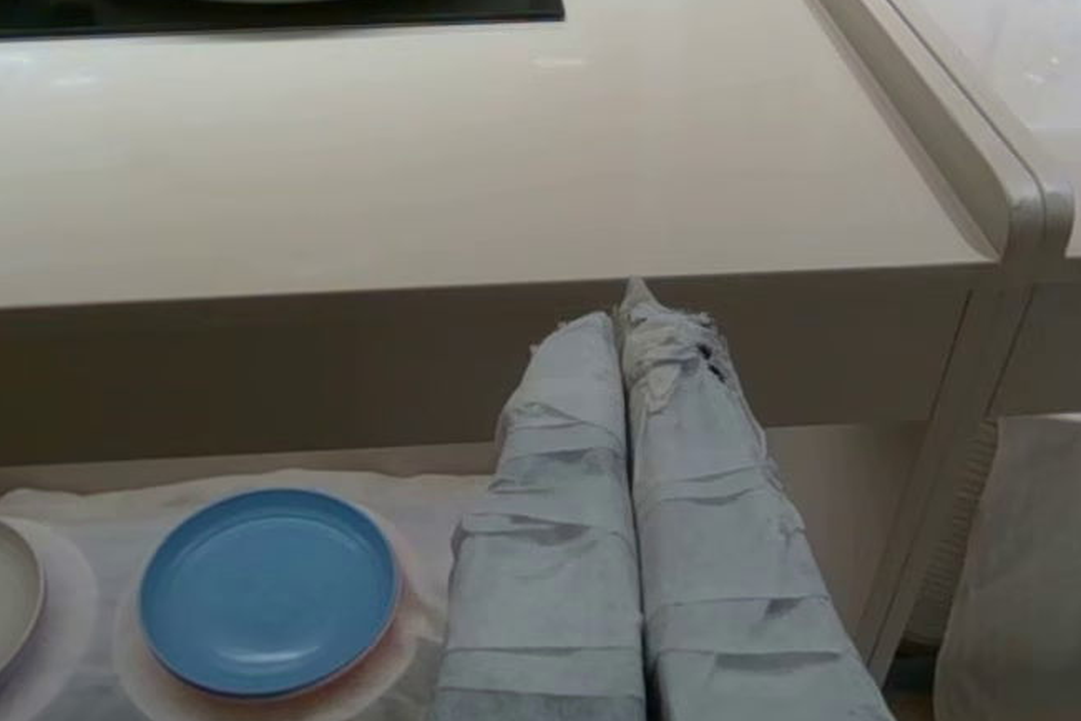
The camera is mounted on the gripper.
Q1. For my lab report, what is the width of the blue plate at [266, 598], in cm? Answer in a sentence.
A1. Edge to edge, the blue plate at [266, 598] spans 19.8 cm.

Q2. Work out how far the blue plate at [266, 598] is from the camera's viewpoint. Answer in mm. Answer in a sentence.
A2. Looking through the camera, the blue plate at [266, 598] is about 843 mm away.

